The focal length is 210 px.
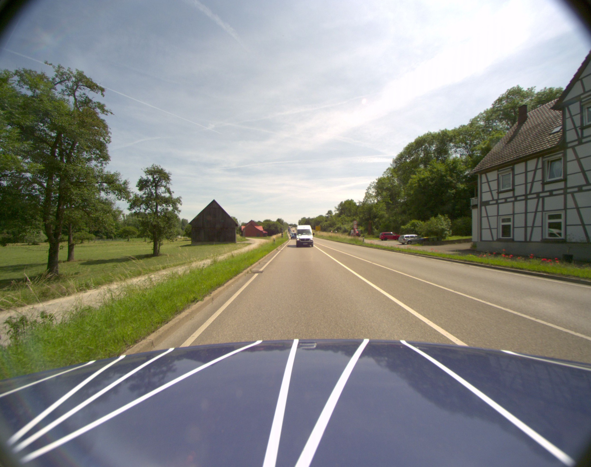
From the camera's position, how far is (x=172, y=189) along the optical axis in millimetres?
27341

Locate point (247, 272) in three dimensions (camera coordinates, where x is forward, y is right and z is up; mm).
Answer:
(8554, -2007, -1520)

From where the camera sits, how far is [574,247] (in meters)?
14.0

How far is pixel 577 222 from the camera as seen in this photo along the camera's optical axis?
14.1 metres

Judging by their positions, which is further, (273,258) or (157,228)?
(157,228)

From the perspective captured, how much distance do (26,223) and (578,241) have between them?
34.8 metres

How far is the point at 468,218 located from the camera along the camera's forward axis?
36.3 metres

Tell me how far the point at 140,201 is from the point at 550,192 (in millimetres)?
37613

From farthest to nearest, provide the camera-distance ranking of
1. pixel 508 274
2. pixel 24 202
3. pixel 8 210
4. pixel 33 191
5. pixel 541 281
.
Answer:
pixel 33 191 > pixel 24 202 > pixel 8 210 > pixel 508 274 > pixel 541 281

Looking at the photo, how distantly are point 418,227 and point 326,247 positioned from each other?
77.5 ft

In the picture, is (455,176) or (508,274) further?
(455,176)

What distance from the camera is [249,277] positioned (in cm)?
817

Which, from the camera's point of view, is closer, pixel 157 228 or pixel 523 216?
pixel 523 216

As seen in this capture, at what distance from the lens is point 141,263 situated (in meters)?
22.3

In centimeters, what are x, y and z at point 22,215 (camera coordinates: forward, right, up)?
(1384, -1829, 137)

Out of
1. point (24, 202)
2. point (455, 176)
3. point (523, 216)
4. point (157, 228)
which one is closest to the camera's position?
point (24, 202)

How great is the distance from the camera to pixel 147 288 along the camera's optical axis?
20.8 feet

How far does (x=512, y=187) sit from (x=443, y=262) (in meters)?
14.1

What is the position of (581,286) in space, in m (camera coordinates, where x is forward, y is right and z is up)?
(5.72, 7.86, -1.40)

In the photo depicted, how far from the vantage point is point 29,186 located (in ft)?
42.9

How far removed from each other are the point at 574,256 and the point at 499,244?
476 centimetres

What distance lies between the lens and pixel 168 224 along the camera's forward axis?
28.3m

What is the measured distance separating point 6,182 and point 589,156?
3781 cm
